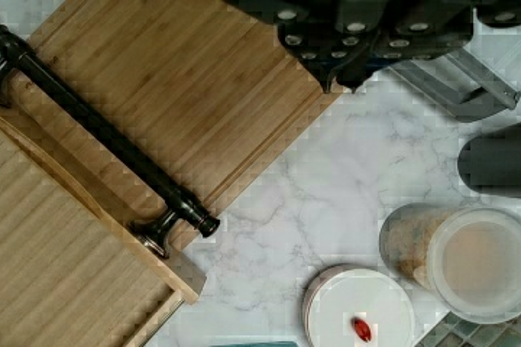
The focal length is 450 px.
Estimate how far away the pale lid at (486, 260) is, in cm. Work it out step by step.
Physical size ≈ 9.7 cm
Edges: (486, 207), (486, 323)
Size in the image = 323 − 207 = 116 px
Distance = focal length × physical size / size in the image = 450 × 9.7 / 116 = 37.6 cm
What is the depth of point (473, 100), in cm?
50.1
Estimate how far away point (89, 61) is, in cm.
51.9
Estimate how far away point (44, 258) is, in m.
0.51
